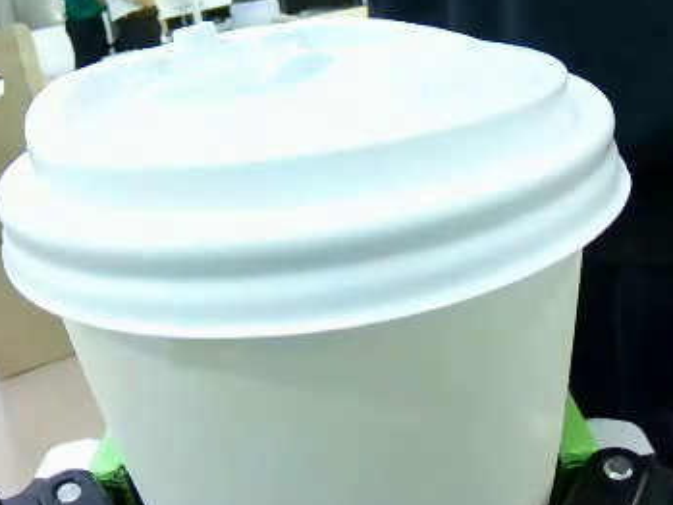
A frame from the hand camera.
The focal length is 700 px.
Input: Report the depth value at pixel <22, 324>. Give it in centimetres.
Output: 44.5cm
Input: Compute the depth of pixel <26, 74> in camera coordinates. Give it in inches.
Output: 18.7in
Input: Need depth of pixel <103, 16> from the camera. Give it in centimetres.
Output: 414.5cm
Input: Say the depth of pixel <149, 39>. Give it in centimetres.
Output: 407.2cm
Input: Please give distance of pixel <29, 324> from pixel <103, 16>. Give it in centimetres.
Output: 420.9cm
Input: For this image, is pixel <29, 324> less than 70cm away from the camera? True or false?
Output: true
